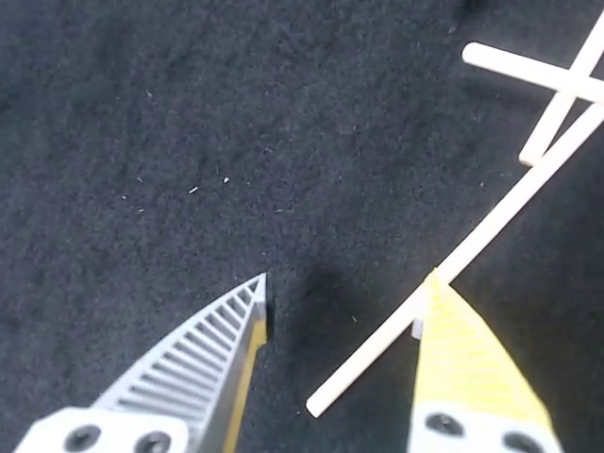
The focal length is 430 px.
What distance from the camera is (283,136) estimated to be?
145 millimetres

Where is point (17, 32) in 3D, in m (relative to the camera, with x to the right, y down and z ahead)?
(-0.105, -0.072, 0.164)

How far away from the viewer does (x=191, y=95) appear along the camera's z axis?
0.496 feet

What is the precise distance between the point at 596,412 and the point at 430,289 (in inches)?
2.49

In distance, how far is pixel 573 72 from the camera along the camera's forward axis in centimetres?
13.1

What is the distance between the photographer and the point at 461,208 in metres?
0.134

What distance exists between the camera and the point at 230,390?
9.2 cm

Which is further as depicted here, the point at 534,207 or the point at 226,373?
the point at 534,207

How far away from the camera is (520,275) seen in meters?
0.130

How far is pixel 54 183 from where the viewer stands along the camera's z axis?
15.5 cm

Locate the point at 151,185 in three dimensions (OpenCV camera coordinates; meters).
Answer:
(-0.049, -0.012, 0.150)

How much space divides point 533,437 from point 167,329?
109 millimetres

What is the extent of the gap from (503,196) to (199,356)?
101mm

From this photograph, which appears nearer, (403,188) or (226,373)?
(226,373)

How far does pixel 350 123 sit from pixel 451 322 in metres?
0.071

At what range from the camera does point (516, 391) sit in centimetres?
8.3

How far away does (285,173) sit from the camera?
0.143 m

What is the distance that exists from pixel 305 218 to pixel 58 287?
0.090 m

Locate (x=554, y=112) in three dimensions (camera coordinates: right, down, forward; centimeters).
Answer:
(8.0, -3.3, 13.2)

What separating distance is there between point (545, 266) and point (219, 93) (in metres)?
0.119

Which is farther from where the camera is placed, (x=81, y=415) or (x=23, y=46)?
(x=23, y=46)
